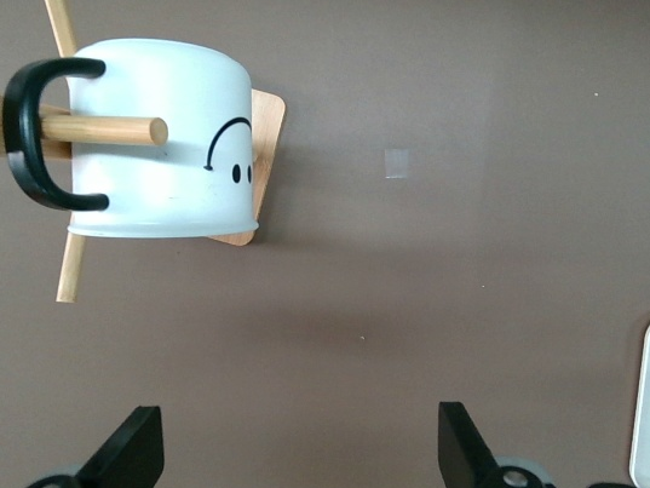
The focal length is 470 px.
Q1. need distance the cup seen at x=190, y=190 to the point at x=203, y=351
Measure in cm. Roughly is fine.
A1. 35

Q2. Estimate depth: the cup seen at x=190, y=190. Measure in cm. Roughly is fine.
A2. 21

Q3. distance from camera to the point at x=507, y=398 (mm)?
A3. 518

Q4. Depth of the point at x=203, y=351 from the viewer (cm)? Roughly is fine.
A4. 52

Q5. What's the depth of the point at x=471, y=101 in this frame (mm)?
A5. 476

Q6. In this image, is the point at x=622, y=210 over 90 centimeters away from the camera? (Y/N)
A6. N.

